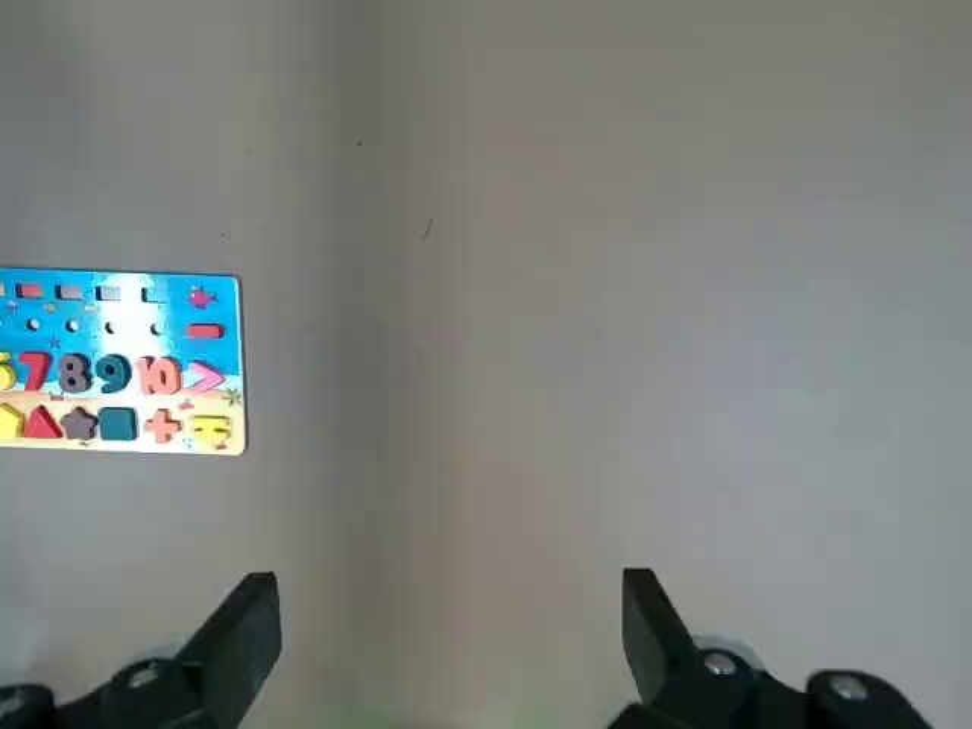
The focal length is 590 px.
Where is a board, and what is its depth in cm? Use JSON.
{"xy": [119, 360], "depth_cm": 57.4}
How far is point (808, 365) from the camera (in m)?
0.56
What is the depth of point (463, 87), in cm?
52.6
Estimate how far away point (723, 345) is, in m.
0.56
